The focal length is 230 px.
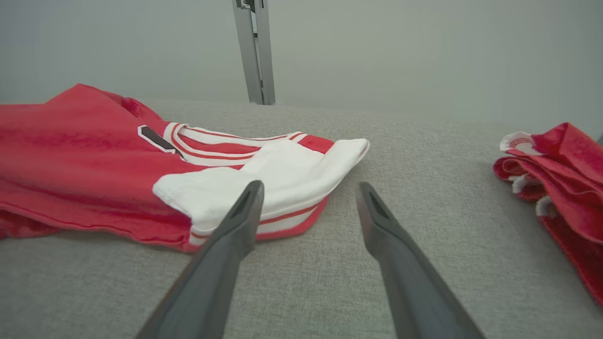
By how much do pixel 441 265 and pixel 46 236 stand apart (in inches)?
11.32

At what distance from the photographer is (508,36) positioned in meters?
0.484

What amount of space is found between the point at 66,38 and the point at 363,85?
2.732 feet

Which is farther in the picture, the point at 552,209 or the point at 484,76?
the point at 484,76

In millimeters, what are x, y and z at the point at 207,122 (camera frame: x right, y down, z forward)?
(-123, -62, 302)

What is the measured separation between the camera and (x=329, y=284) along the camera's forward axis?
141 mm

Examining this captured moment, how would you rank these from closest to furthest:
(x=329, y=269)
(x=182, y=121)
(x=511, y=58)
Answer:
1. (x=329, y=269)
2. (x=182, y=121)
3. (x=511, y=58)

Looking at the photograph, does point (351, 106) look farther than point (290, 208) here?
Yes

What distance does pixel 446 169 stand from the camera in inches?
8.88

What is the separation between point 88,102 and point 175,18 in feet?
1.524

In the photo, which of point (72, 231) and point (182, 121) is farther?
point (182, 121)

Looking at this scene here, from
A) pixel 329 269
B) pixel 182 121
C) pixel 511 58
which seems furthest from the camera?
pixel 511 58

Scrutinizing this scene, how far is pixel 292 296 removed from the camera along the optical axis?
13.6cm

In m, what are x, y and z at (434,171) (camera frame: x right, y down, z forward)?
(0.129, 0.002, 0.223)

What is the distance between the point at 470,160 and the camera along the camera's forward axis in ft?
0.783

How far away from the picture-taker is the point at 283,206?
15.6cm

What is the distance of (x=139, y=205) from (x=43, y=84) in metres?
0.965

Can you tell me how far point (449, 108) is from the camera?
59.9cm

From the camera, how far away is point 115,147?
7.71 inches

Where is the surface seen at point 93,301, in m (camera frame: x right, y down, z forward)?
(-0.125, 0.080, 0.134)

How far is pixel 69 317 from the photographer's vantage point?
0.417ft

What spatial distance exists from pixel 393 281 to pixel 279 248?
0.334ft

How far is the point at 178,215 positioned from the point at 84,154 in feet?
0.349
